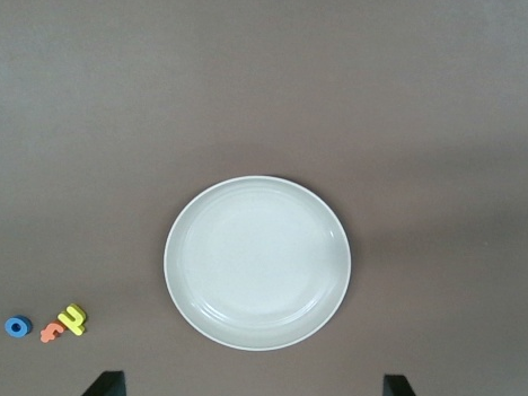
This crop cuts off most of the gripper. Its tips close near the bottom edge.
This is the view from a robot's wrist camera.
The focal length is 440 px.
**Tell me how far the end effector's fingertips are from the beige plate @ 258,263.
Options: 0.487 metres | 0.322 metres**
0.322 metres

